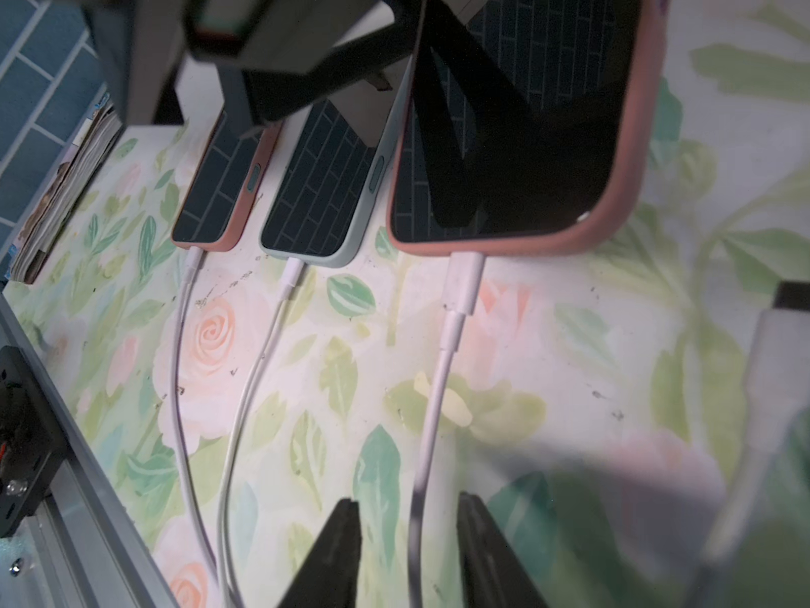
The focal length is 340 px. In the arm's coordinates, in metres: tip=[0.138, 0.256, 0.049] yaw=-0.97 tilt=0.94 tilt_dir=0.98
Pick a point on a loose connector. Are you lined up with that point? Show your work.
Loose connector: at (798, 315)
Spot straight below the gripper: (449, 499)
Gap right in the picture ≈ 0.092 m
Gap up in the picture ≈ 0.039 m
Picture right, in the arm's axes = (cos(yaw), sin(yaw)) = (cos(-0.97), sin(-0.97)) = (0.565, -0.825)
Picture up, in the arm's axes = (-sin(yaw), cos(yaw)) = (0.825, 0.565)
Move = gap right * picture right + gap up * picture up = 0.092 * (0.565, -0.825) + 0.039 * (0.825, 0.565) = (0.084, -0.054) m
Goal = tip + move = (0.138, 0.256) + (0.084, -0.054) = (0.222, 0.202) m
Distance to move = sqrt(0.084^2 + (-0.054)^2) = 0.100 m
Lined up (within 0.02 m)? 0.100 >= 0.02, so no
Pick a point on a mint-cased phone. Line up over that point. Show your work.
Mint-cased phone: at (324, 204)
Spot straight below the gripper: (449, 499)
Gap right in the picture ≈ -0.064 m
Gap up in the picture ≈ 0.138 m
Picture right, in the arm's axes = (cos(yaw), sin(yaw)) = (cos(-0.97), sin(-0.97)) = (0.565, -0.825)
Picture up, in the arm's axes = (-sin(yaw), cos(yaw)) = (0.825, 0.565)
Move = gap right * picture right + gap up * picture up = -0.064 * (0.565, -0.825) + 0.138 * (0.825, 0.565) = (0.078, 0.131) m
Goal = tip + move = (0.138, 0.256) + (0.078, 0.131) = (0.216, 0.387) m
Distance to move = sqrt(0.078^2 + 0.131^2) = 0.152 m
Lined up to begin with (within 0.02 m)? 0.152 >= 0.02, so no
